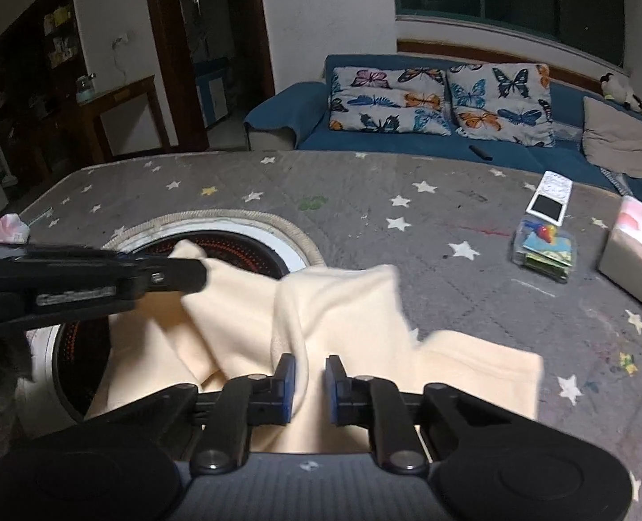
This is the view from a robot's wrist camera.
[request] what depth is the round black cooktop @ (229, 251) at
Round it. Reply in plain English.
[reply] 13 inches or so.
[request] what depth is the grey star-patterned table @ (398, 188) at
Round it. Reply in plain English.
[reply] 15 inches or so.
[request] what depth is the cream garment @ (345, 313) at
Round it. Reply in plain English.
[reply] 7 inches or so.
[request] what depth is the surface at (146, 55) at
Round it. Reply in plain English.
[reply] 73 inches or so.
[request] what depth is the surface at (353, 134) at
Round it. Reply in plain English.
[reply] 58 inches or so.
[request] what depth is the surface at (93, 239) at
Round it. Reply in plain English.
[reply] 14 inches or so.
